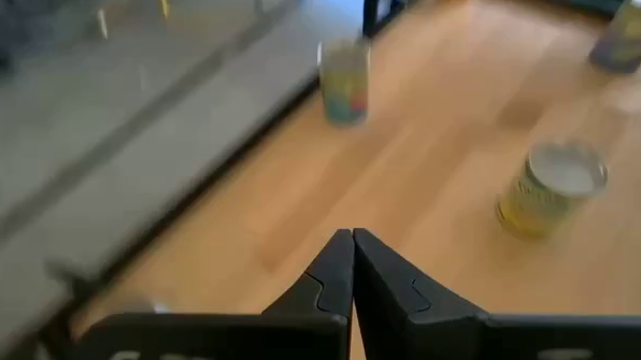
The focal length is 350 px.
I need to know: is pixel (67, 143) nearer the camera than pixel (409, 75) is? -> No.
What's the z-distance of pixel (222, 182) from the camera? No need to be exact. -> Around 0.48 meters.
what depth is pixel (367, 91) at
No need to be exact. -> Around 0.48 meters.
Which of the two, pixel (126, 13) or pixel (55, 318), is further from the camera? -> Pixel (126, 13).
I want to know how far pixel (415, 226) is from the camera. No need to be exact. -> Around 0.42 meters.
